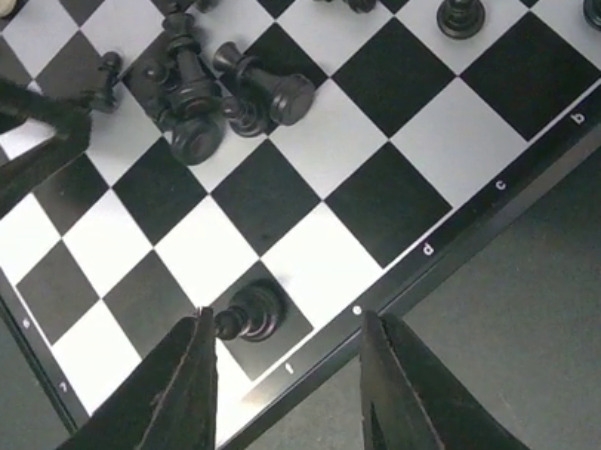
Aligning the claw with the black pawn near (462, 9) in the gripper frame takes 5 cm to the right and 3 cm up.
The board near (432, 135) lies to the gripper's right.
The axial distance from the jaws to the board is 11 cm.
